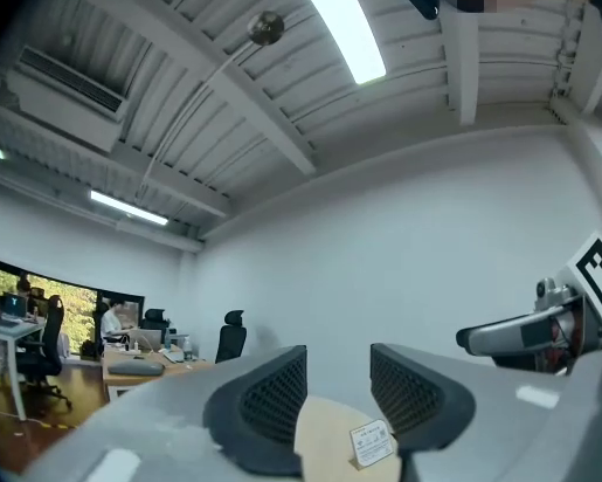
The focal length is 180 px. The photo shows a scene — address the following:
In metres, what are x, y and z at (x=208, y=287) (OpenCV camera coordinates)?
(-1.553, 0.738, 2.802)

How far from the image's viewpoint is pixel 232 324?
1.793m

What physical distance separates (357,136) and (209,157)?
175.8cm

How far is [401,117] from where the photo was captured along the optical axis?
56.14 inches

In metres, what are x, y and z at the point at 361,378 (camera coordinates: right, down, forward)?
(0.449, 1.098, 1.112)

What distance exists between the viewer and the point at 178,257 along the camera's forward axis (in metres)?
3.531

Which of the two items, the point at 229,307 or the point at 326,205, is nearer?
the point at 326,205

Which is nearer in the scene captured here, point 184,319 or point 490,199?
point 490,199

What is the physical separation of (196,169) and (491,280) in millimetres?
3314

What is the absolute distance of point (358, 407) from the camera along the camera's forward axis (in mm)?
1036

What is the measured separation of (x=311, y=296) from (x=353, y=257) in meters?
0.541

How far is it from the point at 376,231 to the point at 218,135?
194.7 centimetres

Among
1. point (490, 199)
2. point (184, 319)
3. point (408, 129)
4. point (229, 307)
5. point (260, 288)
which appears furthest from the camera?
point (184, 319)

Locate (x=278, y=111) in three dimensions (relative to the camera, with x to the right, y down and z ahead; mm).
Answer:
(-242, -1207, 1498)

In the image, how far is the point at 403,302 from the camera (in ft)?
3.682

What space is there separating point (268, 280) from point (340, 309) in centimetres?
94.4

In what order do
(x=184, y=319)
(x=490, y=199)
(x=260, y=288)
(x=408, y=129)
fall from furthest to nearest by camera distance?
(x=184, y=319) > (x=260, y=288) > (x=408, y=129) > (x=490, y=199)

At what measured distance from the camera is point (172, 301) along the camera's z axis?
3.242 metres

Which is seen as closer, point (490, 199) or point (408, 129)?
point (490, 199)

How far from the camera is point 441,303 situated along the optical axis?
0.958 metres

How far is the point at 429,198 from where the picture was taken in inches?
47.87

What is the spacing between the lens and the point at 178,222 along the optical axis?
3531 mm

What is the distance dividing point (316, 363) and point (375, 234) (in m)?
1.273
